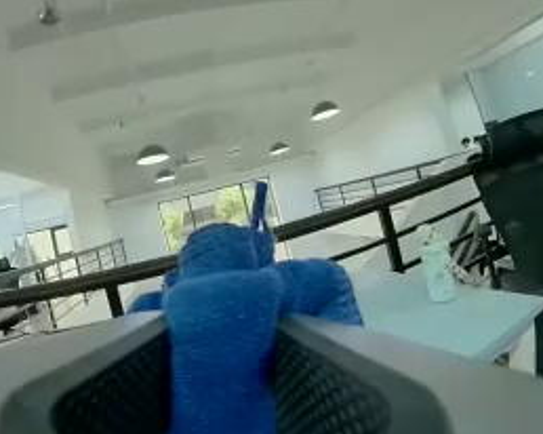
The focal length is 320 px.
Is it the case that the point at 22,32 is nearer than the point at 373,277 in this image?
No

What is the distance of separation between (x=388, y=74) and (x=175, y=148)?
182.38 inches

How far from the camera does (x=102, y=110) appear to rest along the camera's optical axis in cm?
490.3

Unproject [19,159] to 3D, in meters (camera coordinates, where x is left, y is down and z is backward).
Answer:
(3.256, -0.635, -3.274)

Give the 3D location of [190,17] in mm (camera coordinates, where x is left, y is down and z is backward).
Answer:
(1026, -2609, -3515)

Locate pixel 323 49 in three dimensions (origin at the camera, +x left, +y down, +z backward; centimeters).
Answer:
(-99.9, -294.0, -512.6)

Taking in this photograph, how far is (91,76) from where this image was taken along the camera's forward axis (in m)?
4.014

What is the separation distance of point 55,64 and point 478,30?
19.026 ft

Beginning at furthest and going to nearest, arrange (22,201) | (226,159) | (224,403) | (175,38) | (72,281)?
1. (226,159)
2. (22,201)
3. (175,38)
4. (72,281)
5. (224,403)

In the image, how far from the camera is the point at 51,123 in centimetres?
415.6

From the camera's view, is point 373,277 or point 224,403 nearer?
point 224,403

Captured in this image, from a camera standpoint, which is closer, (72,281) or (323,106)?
(72,281)

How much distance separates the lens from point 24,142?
337.1 centimetres

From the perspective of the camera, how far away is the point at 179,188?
749.2 centimetres

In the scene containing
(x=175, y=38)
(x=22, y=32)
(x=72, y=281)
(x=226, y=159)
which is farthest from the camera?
(x=226, y=159)

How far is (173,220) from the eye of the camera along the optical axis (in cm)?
757.4

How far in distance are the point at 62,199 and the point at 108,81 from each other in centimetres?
243.7

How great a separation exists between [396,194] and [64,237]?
556.6 cm

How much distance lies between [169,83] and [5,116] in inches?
105.51

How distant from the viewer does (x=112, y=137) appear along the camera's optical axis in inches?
230.29

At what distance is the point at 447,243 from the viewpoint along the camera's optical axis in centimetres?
85.5

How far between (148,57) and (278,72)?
100.22 inches

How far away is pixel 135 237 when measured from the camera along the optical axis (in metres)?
7.174
